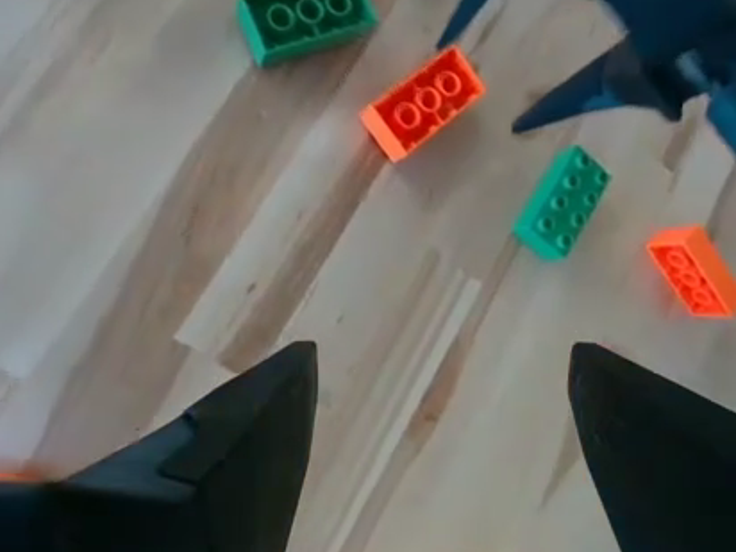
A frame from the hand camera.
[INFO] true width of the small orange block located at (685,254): 36 mm
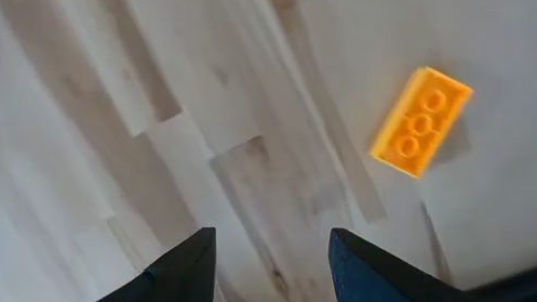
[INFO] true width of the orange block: 36 mm
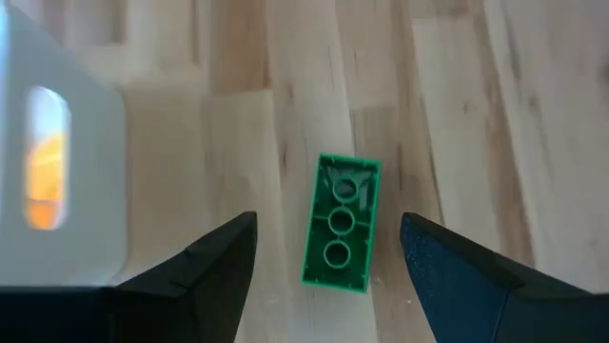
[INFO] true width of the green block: 32 mm
